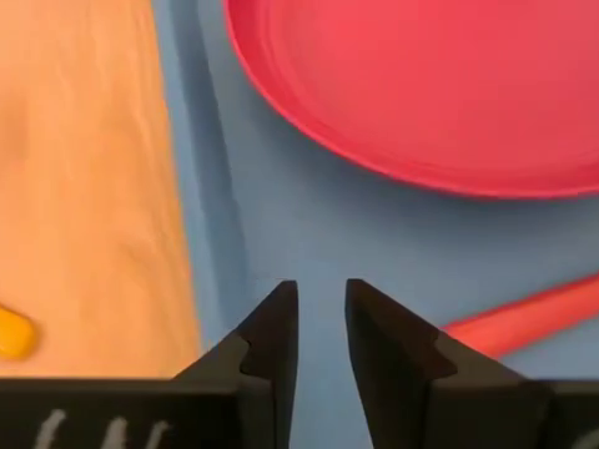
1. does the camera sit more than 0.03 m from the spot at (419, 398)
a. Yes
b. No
a. Yes
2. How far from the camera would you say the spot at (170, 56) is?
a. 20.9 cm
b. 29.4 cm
a. 20.9 cm
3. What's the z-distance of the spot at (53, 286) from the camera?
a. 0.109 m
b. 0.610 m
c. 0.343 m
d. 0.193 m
d. 0.193 m
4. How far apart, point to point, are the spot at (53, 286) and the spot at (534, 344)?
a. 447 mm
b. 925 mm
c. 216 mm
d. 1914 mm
c. 216 mm
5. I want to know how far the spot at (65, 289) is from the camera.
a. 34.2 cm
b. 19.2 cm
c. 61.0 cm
b. 19.2 cm
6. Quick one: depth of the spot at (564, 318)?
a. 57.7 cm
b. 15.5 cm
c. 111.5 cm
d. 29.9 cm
b. 15.5 cm
